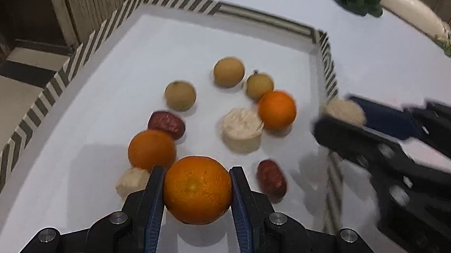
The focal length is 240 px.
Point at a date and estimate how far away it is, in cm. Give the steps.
Pixel: (271, 176)
Opposite edges: (259, 186), (284, 174)
Apparent size = √((284 - 259)² + (186 - 174)²) = 28 px
Actual size ≈ 1.9 cm
Distance = focal length × actual size / apparent size = 240 × 1.9 / 28 = 16.3 cm
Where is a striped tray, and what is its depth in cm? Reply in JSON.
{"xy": [42, 103], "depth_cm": 16.0}
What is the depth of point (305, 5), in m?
0.330
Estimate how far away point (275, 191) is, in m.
0.148
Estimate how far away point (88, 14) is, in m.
0.935
